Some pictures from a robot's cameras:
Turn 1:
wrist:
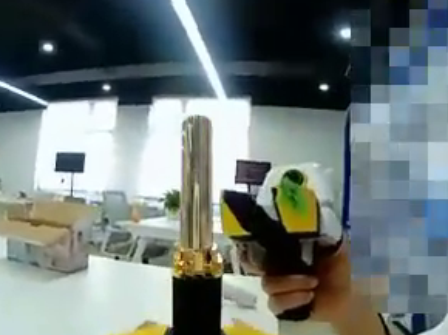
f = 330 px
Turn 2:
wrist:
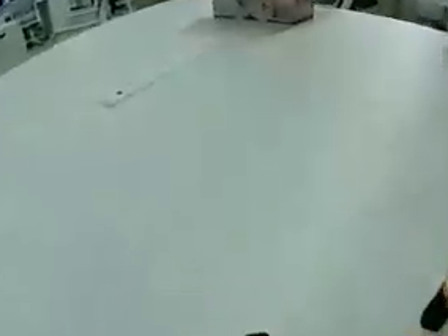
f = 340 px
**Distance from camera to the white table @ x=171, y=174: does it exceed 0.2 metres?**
yep

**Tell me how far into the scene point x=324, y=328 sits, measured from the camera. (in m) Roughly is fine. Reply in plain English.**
The camera is separated from point x=324, y=328 by 0.2 metres.

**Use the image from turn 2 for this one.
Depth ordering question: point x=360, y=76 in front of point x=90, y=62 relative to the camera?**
yep

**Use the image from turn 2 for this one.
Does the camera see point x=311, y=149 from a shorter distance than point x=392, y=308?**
nope

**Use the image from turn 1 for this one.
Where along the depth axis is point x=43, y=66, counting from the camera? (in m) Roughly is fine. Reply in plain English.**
From the lens, point x=43, y=66 is about 4.1 metres away.

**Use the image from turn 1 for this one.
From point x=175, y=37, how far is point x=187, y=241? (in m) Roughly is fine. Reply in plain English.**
The vector from point x=175, y=37 to point x=187, y=241 has a length of 3.9 metres.

